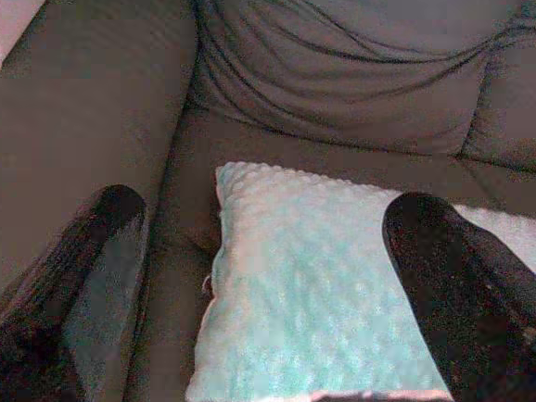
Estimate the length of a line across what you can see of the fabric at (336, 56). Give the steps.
Real size ≈ 46.3 cm
Edge pixels: (199, 56), (485, 56)
Apparent size = 485 - 199 = 286 px
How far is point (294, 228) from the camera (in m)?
0.318
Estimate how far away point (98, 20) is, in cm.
40.3
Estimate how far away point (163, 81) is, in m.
0.437
